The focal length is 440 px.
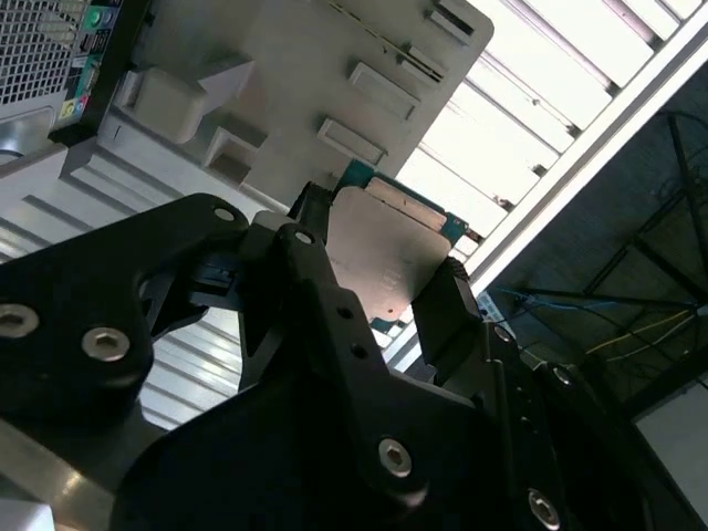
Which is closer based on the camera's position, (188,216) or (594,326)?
(188,216)

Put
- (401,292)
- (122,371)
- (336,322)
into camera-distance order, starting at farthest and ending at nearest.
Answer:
(401,292) > (336,322) > (122,371)

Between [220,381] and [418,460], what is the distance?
47.9cm

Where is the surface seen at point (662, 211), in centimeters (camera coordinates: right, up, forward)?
(88.0, 14.3, 123.1)

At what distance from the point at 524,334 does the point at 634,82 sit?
119.0cm

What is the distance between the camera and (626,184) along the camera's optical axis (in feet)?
3.952

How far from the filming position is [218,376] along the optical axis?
50.0cm

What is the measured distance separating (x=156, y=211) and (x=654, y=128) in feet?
4.496

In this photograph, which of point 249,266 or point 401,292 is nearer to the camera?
point 249,266

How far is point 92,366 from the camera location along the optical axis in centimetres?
5.9

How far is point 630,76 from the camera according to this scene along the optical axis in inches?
13.25

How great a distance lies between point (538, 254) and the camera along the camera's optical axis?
131.5 cm

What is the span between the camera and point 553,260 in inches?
52.09

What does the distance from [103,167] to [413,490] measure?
408 mm

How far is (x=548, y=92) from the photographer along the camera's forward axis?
344 millimetres

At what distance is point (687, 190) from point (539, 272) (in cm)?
42.7

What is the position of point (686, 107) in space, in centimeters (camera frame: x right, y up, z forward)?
(85.6, 39.6, 111.0)

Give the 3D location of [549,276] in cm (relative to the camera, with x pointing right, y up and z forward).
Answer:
(60.8, -4.2, 135.0)

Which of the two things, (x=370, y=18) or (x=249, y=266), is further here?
(x=370, y=18)

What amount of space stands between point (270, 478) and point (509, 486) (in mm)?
38

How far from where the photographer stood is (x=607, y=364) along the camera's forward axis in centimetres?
147.9

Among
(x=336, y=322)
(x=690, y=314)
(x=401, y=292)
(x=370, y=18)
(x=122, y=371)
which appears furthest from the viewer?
(x=690, y=314)

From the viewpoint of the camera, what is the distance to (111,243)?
81 millimetres
